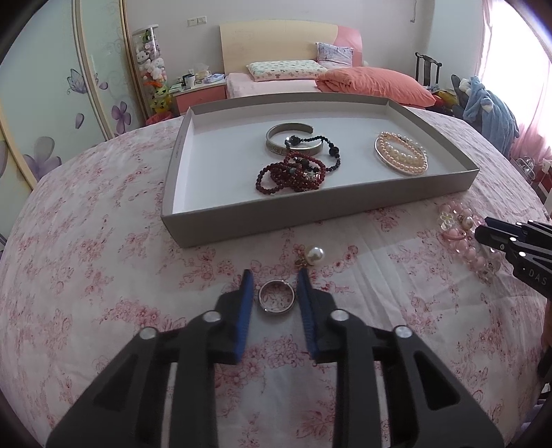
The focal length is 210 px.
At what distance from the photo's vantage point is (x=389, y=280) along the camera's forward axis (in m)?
0.124

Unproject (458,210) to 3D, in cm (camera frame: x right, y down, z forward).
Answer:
(19.3, -1.5, 16.4)

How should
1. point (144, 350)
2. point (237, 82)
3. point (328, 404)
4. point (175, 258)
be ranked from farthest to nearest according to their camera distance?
point (237, 82) > point (175, 258) > point (328, 404) > point (144, 350)

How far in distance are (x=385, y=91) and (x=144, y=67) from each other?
1.885 m

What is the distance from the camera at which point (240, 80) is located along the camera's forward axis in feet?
4.760

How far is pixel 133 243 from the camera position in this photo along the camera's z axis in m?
0.144

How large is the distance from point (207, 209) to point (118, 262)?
0.094 m

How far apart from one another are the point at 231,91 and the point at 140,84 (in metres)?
0.957

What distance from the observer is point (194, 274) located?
13.0cm

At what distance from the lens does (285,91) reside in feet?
4.057

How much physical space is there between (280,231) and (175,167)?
3.99 inches

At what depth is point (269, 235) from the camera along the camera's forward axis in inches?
5.85

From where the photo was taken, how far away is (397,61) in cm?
179.1

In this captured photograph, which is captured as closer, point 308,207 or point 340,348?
point 340,348

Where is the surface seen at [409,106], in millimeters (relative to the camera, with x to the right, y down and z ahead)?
(835, -739, 991)

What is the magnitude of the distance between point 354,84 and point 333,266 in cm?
115.6

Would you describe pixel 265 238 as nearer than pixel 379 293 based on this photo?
No

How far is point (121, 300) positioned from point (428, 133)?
0.393 meters

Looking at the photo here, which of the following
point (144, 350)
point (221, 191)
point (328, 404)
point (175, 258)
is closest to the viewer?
point (144, 350)

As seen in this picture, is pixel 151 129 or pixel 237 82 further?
pixel 237 82

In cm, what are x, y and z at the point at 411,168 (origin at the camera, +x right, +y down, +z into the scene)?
(14.2, -5.9, 18.7)

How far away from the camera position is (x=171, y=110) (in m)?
1.581

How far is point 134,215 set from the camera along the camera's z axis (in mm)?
163
